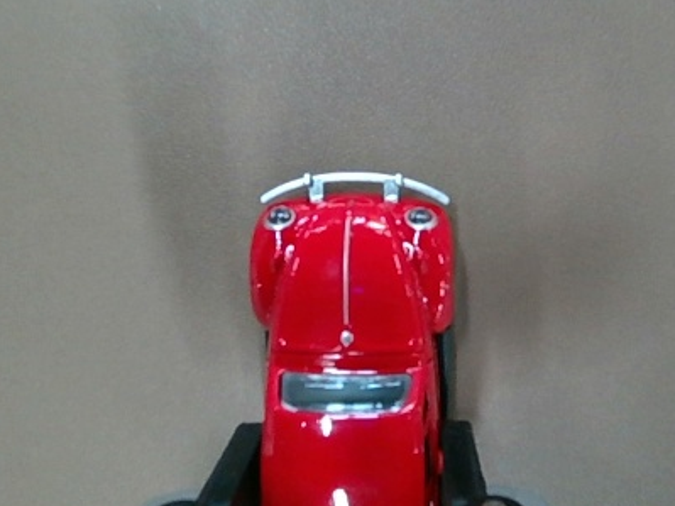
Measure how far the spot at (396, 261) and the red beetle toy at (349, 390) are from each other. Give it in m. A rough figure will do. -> The distance is about 0.03 meters.
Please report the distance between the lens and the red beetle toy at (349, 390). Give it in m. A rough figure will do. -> Roughly 0.13 meters.
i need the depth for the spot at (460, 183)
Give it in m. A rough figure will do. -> Approximately 0.16 meters.
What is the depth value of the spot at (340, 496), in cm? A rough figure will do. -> Its depth is about 13 centimeters.
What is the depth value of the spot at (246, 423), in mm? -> It's about 164 millimeters away.
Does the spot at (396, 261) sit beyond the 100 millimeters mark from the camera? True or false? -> true
